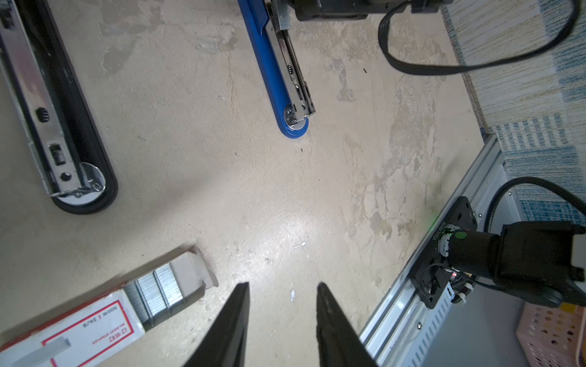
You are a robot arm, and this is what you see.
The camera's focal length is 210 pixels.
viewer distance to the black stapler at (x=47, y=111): 12.7 cm
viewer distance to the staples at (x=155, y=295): 16.7 cm
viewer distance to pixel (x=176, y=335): 17.4 cm
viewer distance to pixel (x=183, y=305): 17.2 cm
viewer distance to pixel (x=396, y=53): 32.5 cm
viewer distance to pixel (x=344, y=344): 6.1 cm
